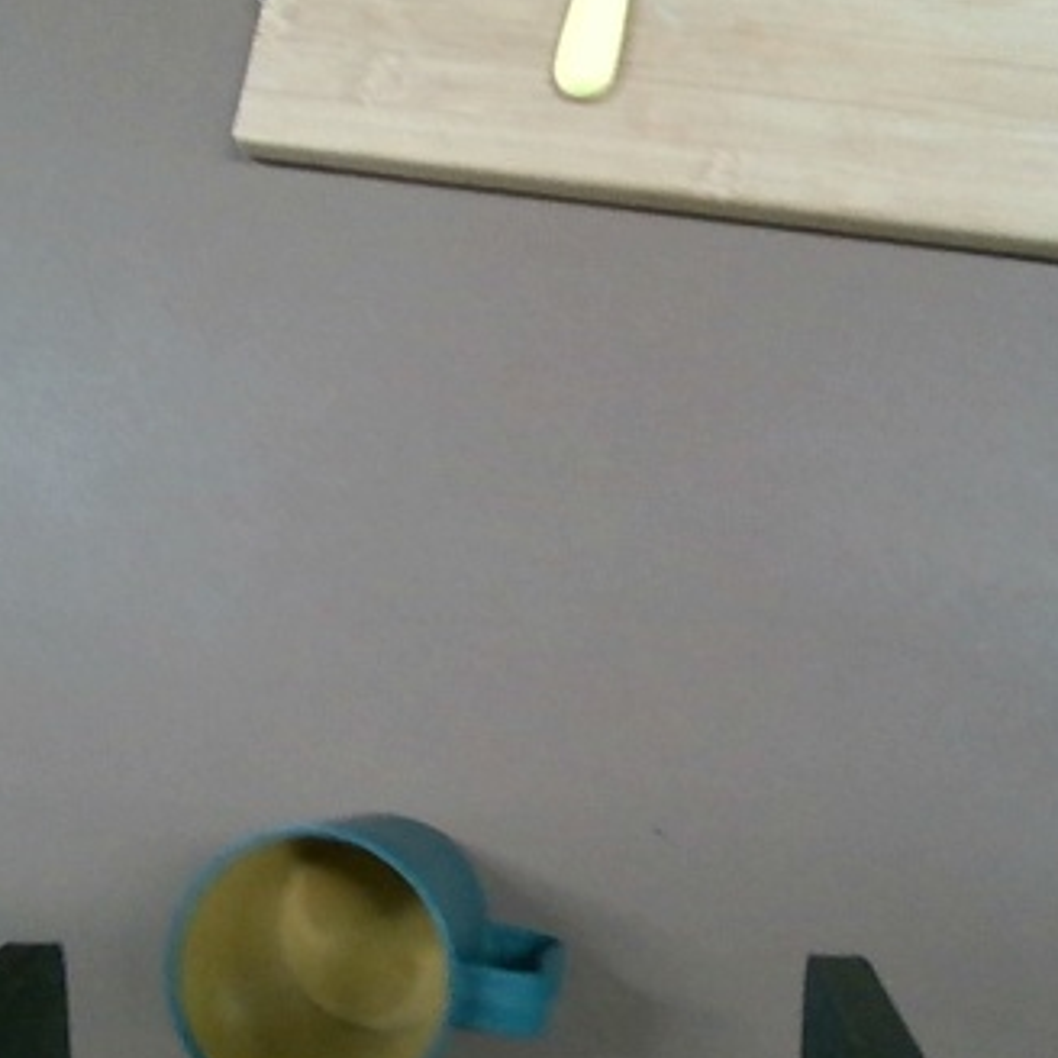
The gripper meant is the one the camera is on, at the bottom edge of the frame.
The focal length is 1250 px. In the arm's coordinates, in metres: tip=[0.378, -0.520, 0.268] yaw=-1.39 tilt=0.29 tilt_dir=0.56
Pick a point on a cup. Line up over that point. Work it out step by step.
Cup: at (337, 940)
Where the gripper would land: (580, 867)
Error right in the picture ≈ -0.082 m
Error up in the picture ≈ -0.023 m
Picture right, in the arm's axes = (cos(yaw), sin(yaw)) = (cos(-1.39), sin(-1.39)) = (0.180, -0.984)
Picture up, in the arm's axes = (-sin(yaw), cos(yaw)) = (0.984, 0.180)
Move = error right × picture right + error up × picture up = -0.082 × (0.180, -0.984) + (-0.023) × (0.984, 0.180) = (-0.037, 0.077) m
Target = tip + move = (0.378, -0.520) + (-0.037, 0.077) = (0.341, -0.443) m
Length of the move = √((-0.037)² + 0.077²) = 0.085 m
Already lined up (within 0.02 m)? 0.085 ≥ 0.02, so no
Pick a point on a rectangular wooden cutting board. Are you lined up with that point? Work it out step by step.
Rectangular wooden cutting board: at (888, 33)
Where the gripper would land: (580, 867)
Error right in the picture ≈ 0.121 m
Error up in the picture ≈ 0.296 m
Picture right, in the arm's axes = (cos(yaw), sin(yaw)) = (cos(-1.39), sin(-1.39)) = (0.180, -0.984)
Picture up, in the arm's axes = (-sin(yaw), cos(yaw)) = (0.984, 0.180)
Move = error right × picture right + error up × picture up = 0.121 × (0.180, -0.984) + 0.296 × (0.984, 0.180) = (0.313, -0.066) m
Target = tip + move = (0.378, -0.520) + (0.313, -0.066) = (0.691, -0.586) m
Length of the move = √(0.313² + (-0.066)²) = 0.320 m
Lined up (within 0.02 m)? 0.320 ≥ 0.02, so no
